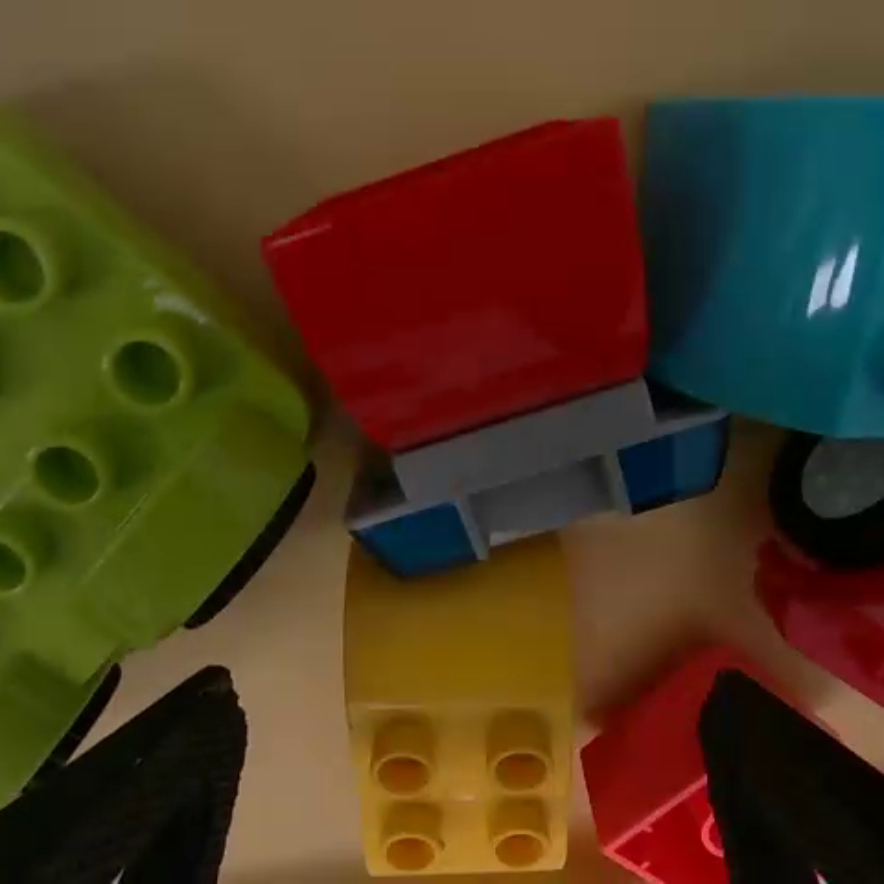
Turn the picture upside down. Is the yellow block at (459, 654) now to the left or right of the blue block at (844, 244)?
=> Right.
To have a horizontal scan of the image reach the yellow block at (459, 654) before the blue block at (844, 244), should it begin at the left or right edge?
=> Left.
